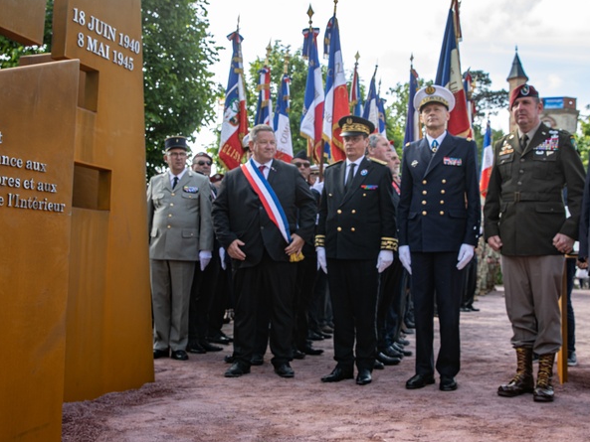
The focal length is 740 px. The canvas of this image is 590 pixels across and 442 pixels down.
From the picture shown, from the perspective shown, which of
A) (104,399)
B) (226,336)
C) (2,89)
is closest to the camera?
(2,89)

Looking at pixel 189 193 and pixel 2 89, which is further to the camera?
pixel 189 193

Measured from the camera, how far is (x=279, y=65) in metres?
33.1

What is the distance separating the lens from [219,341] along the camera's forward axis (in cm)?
806

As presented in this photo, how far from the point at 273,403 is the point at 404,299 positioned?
4137 millimetres

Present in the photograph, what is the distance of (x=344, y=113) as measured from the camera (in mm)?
11748

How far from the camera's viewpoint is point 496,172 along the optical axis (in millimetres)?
5387

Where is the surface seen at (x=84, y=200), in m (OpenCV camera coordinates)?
(-1.36, -0.14, 4.81)

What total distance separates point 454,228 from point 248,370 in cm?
195

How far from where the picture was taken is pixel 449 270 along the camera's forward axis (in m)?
5.35

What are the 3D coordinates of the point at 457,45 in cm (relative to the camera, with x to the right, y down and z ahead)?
(200, -217, 909)

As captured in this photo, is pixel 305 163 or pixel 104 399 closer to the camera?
pixel 104 399

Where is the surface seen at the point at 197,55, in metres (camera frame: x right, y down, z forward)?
(-2.15, -3.66, 16.30)

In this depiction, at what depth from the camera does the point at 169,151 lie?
7288 mm

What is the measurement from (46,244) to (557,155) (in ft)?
11.3

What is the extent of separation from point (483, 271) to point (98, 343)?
14509 mm

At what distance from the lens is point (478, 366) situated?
21.5 feet

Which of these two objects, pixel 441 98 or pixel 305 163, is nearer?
pixel 441 98

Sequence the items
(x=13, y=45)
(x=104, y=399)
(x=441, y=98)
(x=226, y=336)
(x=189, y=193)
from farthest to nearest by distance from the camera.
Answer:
(x=13, y=45), (x=226, y=336), (x=189, y=193), (x=441, y=98), (x=104, y=399)

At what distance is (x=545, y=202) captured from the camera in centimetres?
503

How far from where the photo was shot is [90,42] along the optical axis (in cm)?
466

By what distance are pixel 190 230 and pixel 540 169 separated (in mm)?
3191

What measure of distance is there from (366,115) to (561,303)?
1159 centimetres
